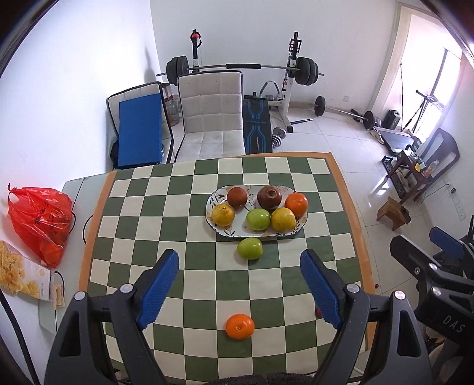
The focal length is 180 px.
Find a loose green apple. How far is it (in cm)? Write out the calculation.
Location: (249, 248)
Edge pixels: (237, 248), (262, 248)
Size in the image = 262 − 237 = 25 px
Actual size ≈ 5.9 cm
Depth = focal length × actual size / size in the image = 180 × 5.9 / 25 = 42.5 cm
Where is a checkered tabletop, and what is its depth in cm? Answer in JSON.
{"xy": [142, 237], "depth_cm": 45.6}
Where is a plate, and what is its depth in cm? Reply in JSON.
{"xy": [240, 224], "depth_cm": 47.5}
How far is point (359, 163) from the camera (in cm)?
164.7
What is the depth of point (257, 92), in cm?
196.0
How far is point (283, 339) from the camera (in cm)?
32.3
